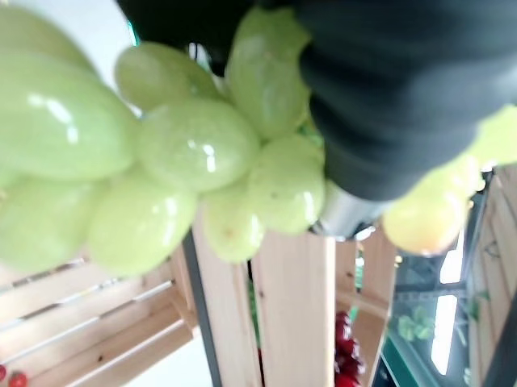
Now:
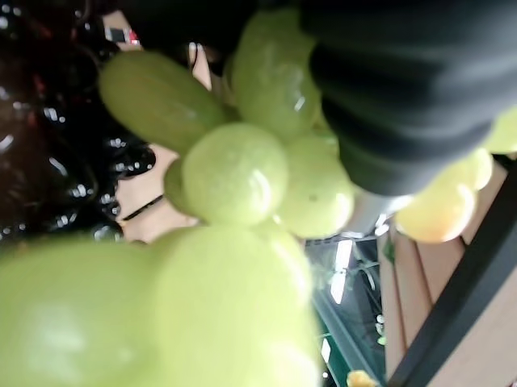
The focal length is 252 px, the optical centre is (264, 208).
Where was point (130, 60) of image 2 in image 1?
moved
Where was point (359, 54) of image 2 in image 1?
on the gripper
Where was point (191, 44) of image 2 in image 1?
on the gripper
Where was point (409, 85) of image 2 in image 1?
on the gripper
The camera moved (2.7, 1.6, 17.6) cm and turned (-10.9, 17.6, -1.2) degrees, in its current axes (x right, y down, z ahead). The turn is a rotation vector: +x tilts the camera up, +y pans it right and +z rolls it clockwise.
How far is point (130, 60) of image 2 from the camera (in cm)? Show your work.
In image 1: it moved, so can't triangulate
Estimated depth ≈ 7.1 cm
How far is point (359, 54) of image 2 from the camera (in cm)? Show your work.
In image 1: it moves with the camera, so can't triangulate
Estimated depth ≈ 4.9 cm
